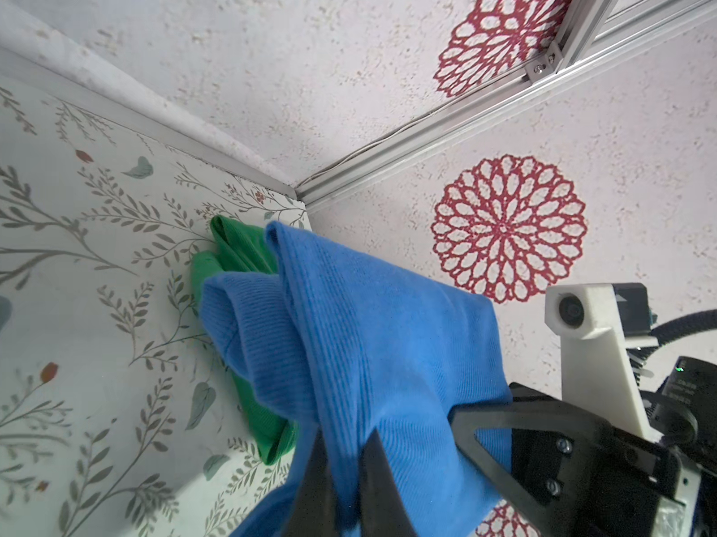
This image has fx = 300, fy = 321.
**Which would the camera see as farther away: the surface at <354, 227> or the surface at <222, 250>?**
The surface at <354, 227>.

**How long would a straight line from the surface at <291, 134> to the surface at <414, 334> be?**
Approximately 335 mm.

**Along the viewing direction, how far away is the surface at <566, 324>?**
Approximately 193 mm.

